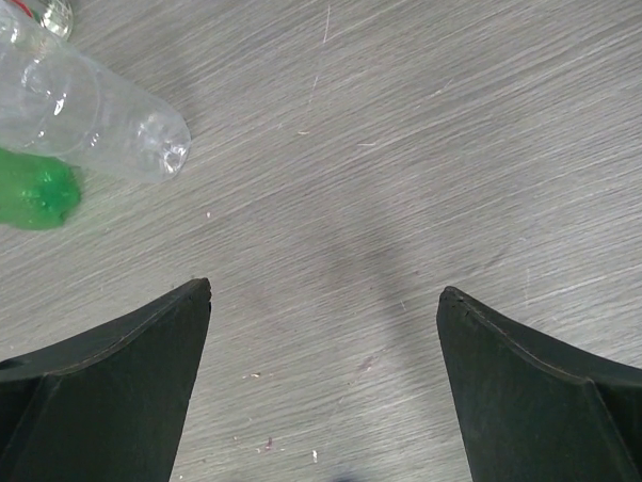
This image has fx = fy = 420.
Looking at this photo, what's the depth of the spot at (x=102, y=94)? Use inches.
10
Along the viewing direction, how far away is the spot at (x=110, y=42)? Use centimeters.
35
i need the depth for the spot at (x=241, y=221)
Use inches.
12
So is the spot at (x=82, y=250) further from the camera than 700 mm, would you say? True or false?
False.
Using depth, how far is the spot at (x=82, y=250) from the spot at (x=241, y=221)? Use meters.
0.15
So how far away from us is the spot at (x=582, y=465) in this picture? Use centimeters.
6
